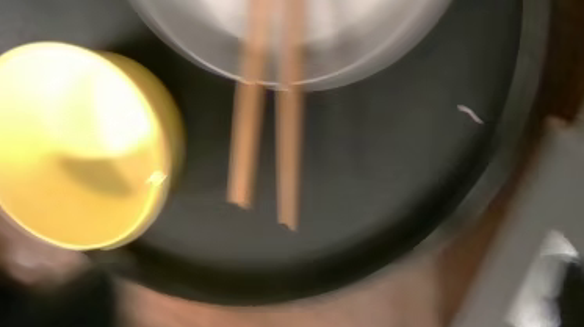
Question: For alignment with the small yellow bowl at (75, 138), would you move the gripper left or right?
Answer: From what I can see, left.

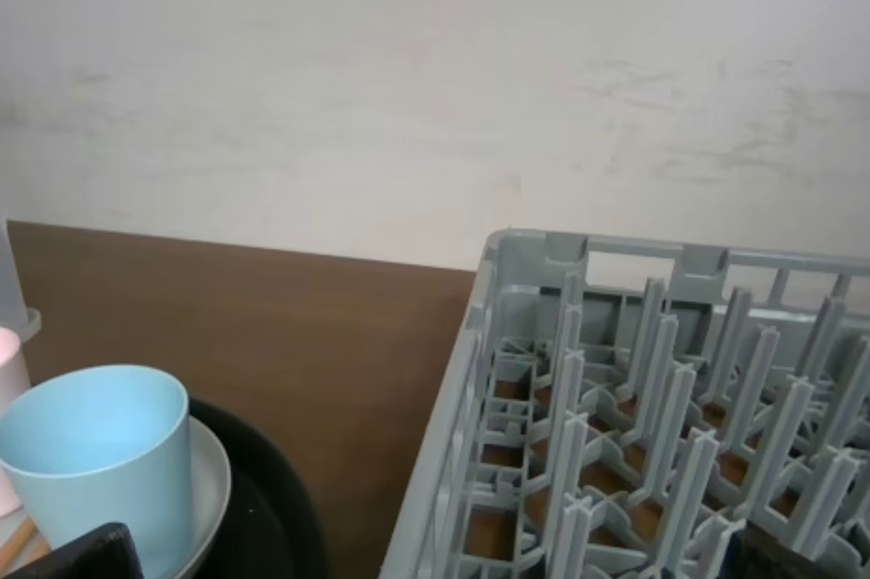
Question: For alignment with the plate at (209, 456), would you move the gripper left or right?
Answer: From what I can see, left.

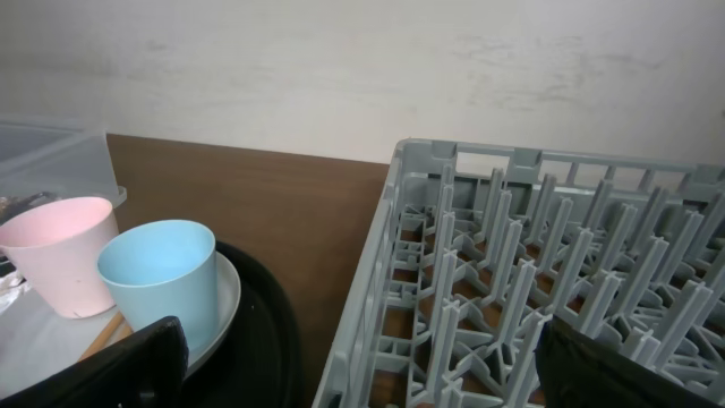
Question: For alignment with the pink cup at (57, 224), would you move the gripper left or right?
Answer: From what I can see, left.

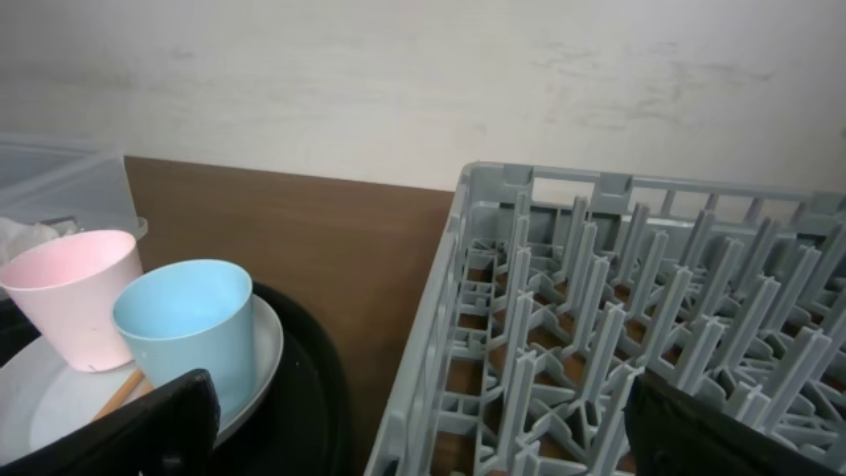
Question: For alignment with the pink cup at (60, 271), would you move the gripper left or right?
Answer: From what I can see, left.

